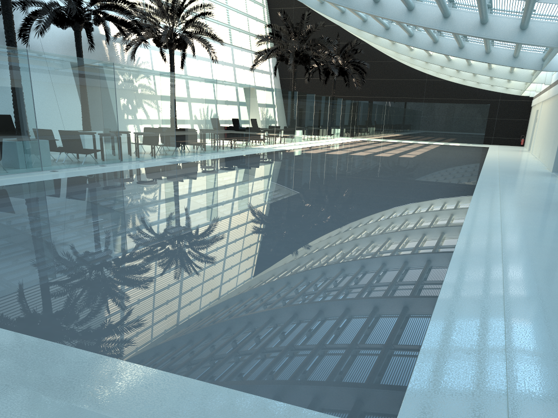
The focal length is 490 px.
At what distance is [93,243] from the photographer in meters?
5.93

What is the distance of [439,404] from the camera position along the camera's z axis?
267cm

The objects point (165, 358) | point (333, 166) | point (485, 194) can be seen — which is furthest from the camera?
point (333, 166)

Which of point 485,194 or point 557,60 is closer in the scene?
point 485,194

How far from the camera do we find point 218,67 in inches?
1301

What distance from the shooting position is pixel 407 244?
646 centimetres

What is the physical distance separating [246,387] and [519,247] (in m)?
4.89

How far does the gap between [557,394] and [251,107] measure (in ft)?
67.2

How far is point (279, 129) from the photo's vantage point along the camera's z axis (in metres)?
25.5

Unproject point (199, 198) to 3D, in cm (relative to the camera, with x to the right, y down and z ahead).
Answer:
(-150, -20, 949)

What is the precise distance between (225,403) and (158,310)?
1527mm

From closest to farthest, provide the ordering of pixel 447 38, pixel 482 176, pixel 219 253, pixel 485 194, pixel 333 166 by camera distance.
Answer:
1. pixel 219 253
2. pixel 485 194
3. pixel 482 176
4. pixel 333 166
5. pixel 447 38

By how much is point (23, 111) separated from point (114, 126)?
2990 mm

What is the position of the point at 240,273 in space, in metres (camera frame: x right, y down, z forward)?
(-0.39, 0.66, 4.99)

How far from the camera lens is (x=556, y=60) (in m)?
18.3

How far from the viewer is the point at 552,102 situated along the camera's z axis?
2193cm

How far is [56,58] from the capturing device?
12.5 m

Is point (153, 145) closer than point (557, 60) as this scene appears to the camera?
Yes

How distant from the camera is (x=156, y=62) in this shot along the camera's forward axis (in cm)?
2705

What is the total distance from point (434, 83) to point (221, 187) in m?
30.7

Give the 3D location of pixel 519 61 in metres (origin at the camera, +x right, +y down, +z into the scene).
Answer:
(8.58, -5.14, 18.77)

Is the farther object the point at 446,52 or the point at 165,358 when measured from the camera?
the point at 446,52

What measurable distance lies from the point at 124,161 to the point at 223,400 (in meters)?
13.2
